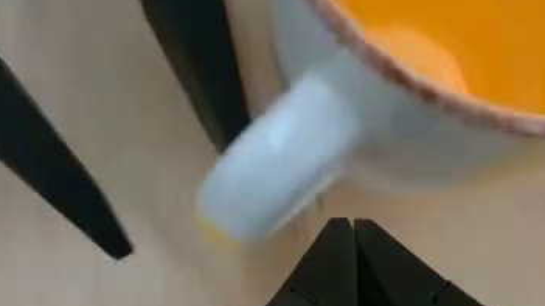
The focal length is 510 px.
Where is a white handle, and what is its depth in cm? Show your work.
Position in the image: (275, 170)
Edge pixels: (255, 123), (318, 191)
Apparent size = sqrt((318 - 255)^2 + (191 - 123)^2) = 93 px
Real size: about 1.6 cm
Distance = focal length * real size / apparent size = 510 * 1.6 / 93 = 8.8 cm
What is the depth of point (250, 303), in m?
0.158
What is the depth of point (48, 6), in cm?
17.9
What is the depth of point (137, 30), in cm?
18.0
